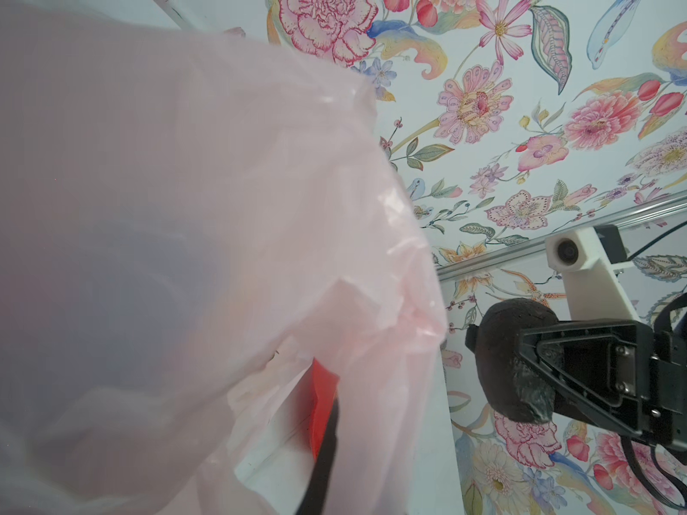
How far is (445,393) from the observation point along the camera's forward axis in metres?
0.750

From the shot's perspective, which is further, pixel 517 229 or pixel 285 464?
pixel 517 229

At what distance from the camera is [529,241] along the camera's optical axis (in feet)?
2.739

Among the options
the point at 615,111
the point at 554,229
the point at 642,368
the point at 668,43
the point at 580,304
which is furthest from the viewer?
the point at 554,229

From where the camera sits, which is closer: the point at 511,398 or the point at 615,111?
the point at 511,398

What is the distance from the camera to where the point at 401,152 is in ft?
2.035

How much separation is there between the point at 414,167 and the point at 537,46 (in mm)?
280

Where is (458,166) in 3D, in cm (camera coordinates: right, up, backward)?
(26.3, 19.5, -64.7)

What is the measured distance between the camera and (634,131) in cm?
55.6

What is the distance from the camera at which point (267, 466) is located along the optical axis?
0.986 feet

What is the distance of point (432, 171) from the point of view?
2.161 feet

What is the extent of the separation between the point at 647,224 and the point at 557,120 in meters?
0.420

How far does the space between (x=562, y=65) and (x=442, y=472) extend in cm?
75.9

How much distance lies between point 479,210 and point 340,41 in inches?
20.50

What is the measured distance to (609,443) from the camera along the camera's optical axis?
0.601 meters

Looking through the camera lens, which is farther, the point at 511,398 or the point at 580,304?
the point at 580,304

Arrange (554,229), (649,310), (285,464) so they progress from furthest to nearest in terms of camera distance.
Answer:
1. (554,229)
2. (649,310)
3. (285,464)

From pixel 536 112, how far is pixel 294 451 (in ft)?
2.170

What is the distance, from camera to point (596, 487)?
587 millimetres

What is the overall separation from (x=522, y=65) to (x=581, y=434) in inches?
28.53

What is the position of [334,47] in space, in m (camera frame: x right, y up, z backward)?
(-0.014, 0.315, -0.455)

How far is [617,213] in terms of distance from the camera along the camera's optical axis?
0.730 m

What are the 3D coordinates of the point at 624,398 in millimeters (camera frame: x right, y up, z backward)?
(171, -80, -173)
